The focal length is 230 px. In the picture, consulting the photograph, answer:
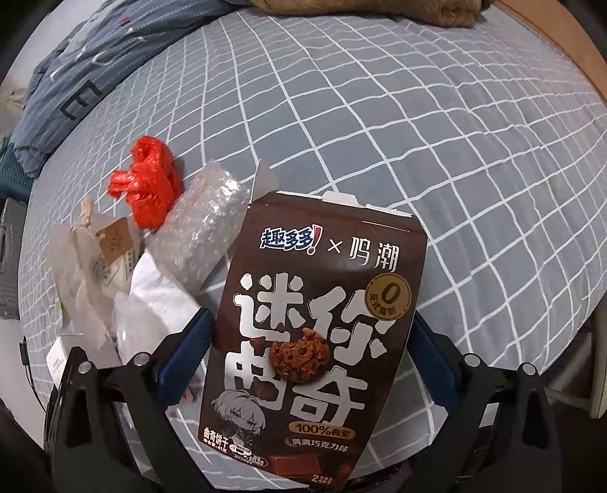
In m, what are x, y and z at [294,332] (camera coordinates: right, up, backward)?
(-0.007, -0.037, -0.098)

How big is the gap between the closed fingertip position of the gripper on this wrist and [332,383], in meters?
0.046

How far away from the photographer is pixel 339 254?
0.101 m

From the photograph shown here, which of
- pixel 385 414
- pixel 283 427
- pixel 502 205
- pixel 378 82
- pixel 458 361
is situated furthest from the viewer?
pixel 378 82

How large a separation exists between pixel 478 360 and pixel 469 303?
0.307 feet

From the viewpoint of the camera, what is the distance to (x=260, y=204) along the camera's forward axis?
0.371ft

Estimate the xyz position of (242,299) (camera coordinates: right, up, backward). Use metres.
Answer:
(-0.031, -0.024, -0.104)

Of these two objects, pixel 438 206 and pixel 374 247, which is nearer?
pixel 374 247

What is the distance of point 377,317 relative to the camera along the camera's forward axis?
0.094 metres

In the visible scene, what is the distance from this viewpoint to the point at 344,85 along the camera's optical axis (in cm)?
20.4

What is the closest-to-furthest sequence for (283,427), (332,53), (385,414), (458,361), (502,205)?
(458,361), (283,427), (385,414), (502,205), (332,53)

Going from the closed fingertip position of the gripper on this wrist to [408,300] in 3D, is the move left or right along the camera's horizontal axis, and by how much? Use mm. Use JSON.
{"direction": "right", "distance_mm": 42}

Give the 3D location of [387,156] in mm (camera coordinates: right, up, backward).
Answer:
(65, 76, -177)

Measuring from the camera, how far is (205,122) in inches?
8.76

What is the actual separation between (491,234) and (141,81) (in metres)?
0.681

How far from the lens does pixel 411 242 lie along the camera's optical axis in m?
0.098

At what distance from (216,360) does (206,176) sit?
12.6cm

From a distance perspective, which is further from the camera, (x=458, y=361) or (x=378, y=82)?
(x=378, y=82)

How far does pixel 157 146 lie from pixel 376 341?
22.0 cm

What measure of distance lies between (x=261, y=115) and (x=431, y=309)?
0.758ft

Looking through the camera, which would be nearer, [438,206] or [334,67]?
[438,206]

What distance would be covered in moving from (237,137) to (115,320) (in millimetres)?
194

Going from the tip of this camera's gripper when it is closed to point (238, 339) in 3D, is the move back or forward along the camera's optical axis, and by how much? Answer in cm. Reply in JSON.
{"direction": "back", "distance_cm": 2.9}

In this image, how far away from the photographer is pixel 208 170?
0.161 meters

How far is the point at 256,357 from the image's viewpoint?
3.85 inches

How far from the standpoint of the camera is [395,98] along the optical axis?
0.628ft

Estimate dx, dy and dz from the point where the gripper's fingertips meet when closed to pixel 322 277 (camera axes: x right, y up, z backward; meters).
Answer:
(0.004, 0.023, 0.029)
